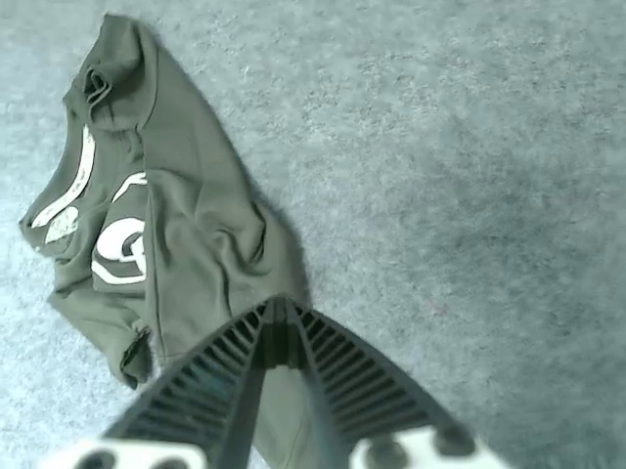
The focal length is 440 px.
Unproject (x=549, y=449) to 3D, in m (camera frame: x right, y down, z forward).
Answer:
(0.132, 0.120, 0.246)

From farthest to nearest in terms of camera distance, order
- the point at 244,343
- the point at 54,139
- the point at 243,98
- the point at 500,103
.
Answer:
the point at 54,139, the point at 243,98, the point at 500,103, the point at 244,343

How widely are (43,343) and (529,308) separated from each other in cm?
34.4

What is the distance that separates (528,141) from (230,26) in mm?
243

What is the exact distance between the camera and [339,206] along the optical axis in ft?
0.999

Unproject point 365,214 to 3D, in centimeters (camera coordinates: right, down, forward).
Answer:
(3.6, -1.4, 29.9)

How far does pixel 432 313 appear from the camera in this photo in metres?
0.277

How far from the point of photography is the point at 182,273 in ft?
1.007

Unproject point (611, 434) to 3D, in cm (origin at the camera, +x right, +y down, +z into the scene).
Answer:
(16.5, 10.9, 24.1)

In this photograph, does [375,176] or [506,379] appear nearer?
[506,379]

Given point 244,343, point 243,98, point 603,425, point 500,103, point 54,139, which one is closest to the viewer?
point 244,343

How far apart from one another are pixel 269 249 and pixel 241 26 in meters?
0.191

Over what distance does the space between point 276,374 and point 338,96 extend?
19.9 cm

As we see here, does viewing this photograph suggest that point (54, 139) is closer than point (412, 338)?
No

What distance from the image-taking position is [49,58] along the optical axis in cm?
39.8

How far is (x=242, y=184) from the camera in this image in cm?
31.2

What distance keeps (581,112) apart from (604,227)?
75 millimetres

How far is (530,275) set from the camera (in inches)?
10.55

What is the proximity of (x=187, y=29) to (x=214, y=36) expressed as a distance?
0.028 metres

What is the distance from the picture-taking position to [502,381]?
0.851ft

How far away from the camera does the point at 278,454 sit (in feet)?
0.880

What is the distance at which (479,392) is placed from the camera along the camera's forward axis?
0.261 metres

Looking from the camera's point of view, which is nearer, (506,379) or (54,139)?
(506,379)
